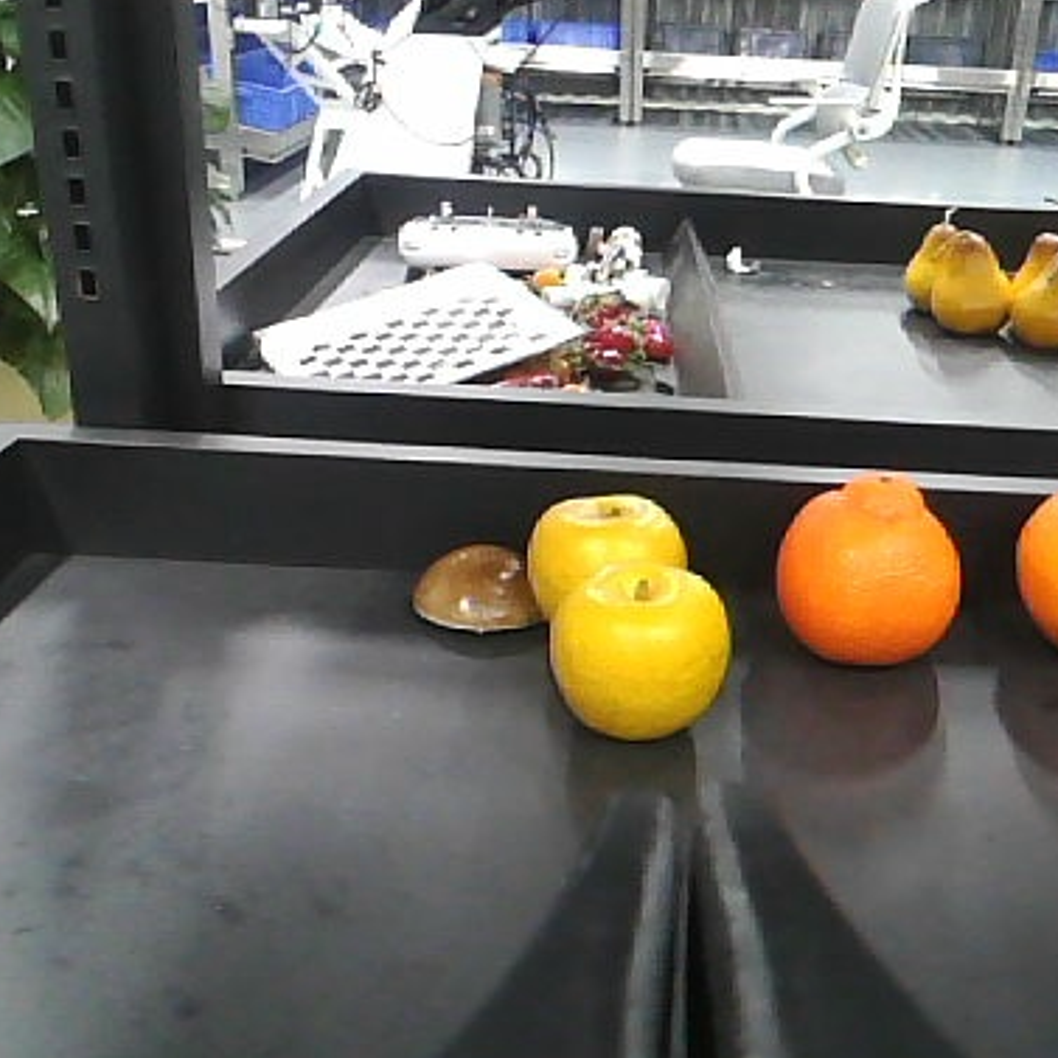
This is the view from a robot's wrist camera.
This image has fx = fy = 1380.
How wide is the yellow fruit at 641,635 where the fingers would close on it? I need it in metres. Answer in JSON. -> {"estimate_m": 0.082}
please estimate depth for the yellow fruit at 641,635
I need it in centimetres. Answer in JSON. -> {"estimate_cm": 62.0}
